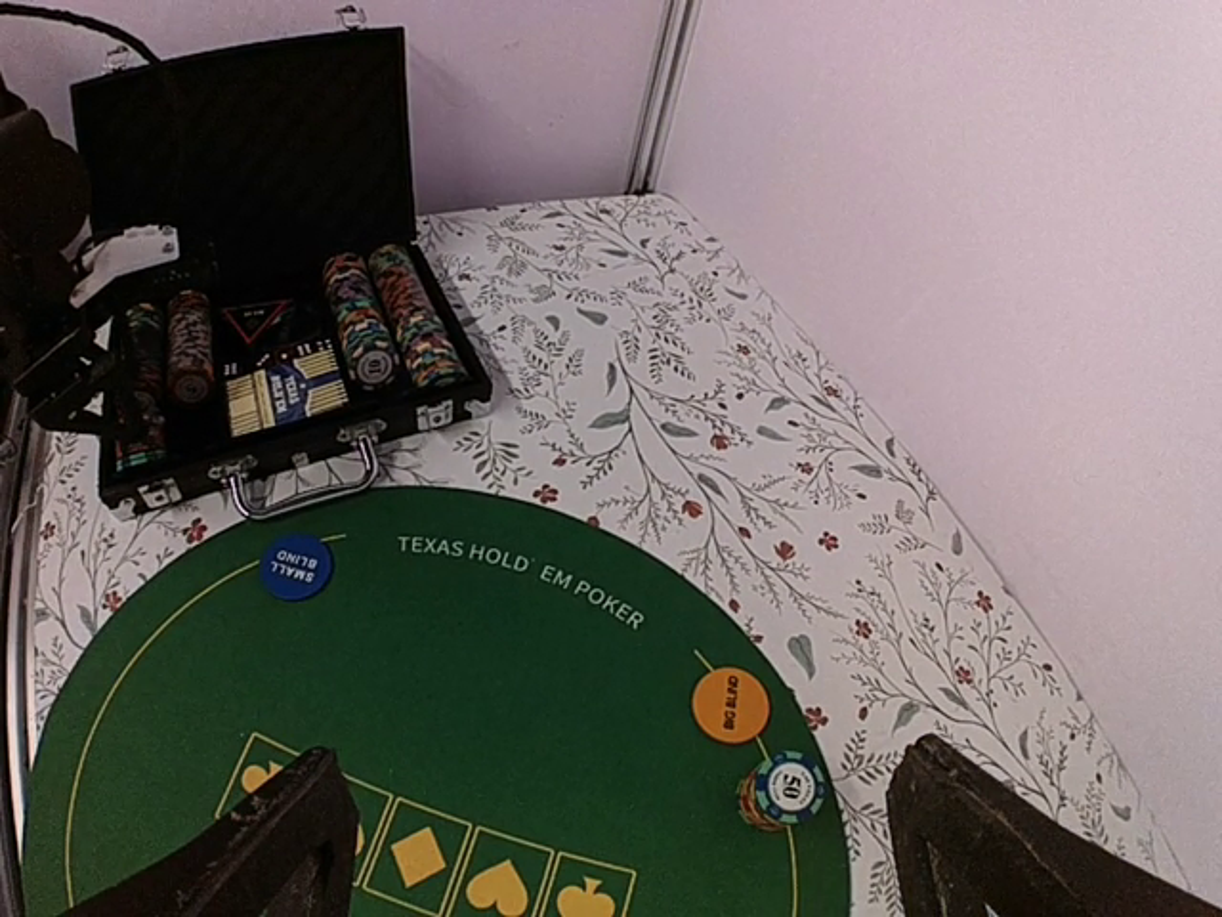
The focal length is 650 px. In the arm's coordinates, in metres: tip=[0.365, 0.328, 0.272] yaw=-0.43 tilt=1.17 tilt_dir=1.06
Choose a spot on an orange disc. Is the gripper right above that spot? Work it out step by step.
Orange disc: at (732, 707)
Where the gripper would land: (530, 886)
Gap right in the picture ≈ 0.116 m
Gap up in the picture ≈ 0.107 m
Picture right, in the arm's axes = (cos(yaw), sin(yaw)) = (cos(-0.43), sin(-0.43)) = (0.909, -0.417)
Picture up, in the arm's axes = (-sin(yaw), cos(yaw)) = (0.417, 0.909)
Move = gap right × picture right + gap up × picture up = 0.116 × (0.909, -0.417) + 0.107 × (0.417, 0.909) = (0.150, 0.049) m
Target = tip + move = (0.365, 0.328) + (0.150, 0.049) = (0.515, 0.377) m
Distance to move = √(0.150² + 0.049²) = 0.158 m
Lined up (within 0.02 m)? 0.158 ≥ 0.02, so no
